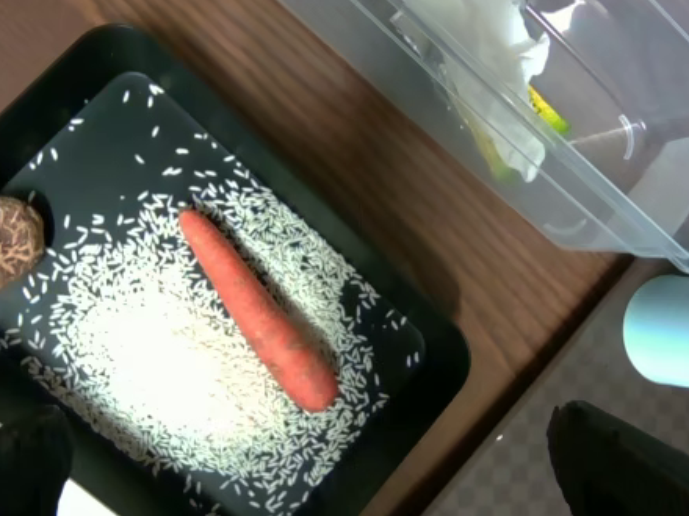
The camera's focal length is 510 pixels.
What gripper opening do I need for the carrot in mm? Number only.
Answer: 23
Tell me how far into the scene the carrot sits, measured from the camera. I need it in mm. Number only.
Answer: 277
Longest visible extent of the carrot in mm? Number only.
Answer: 135
